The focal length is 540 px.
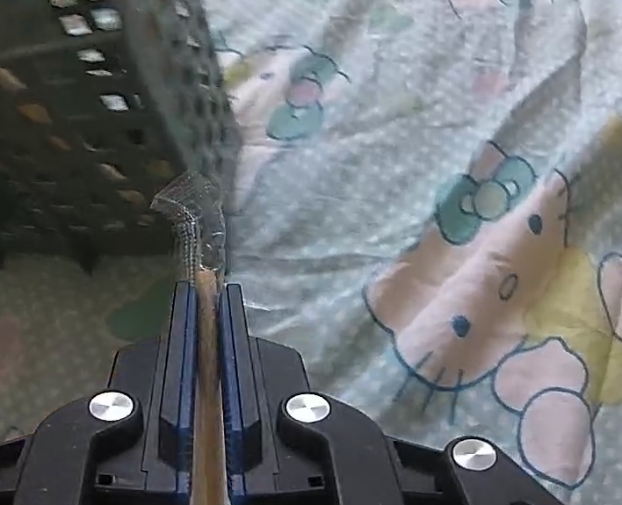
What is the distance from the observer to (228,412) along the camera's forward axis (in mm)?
85

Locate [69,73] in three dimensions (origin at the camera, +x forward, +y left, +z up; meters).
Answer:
(0.119, 0.060, 0.044)

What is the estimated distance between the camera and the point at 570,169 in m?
0.19

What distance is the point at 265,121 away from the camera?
0.769 ft

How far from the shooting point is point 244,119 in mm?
237

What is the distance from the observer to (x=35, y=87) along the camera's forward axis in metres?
0.12

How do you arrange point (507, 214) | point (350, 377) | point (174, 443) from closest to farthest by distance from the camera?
point (174, 443) → point (350, 377) → point (507, 214)

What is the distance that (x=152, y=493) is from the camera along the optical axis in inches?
2.66

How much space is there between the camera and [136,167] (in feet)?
0.51

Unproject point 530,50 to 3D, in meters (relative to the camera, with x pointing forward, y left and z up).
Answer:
(0.237, -0.112, 0.093)

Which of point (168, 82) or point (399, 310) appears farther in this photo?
point (399, 310)

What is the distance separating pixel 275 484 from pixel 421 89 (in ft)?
0.65

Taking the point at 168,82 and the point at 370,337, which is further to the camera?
the point at 370,337

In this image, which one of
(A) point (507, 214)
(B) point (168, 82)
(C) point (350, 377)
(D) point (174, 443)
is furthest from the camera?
(A) point (507, 214)

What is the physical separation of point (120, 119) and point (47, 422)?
90 millimetres

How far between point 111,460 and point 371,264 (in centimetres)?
13.3

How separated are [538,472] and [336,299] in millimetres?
91

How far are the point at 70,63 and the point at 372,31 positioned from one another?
180mm

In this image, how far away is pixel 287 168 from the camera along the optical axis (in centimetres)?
22.0

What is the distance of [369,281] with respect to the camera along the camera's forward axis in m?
0.19

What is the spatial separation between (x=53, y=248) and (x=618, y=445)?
22.5 centimetres

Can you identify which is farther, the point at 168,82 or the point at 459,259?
the point at 459,259

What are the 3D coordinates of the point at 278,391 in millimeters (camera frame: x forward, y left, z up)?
(91, 5, -24)
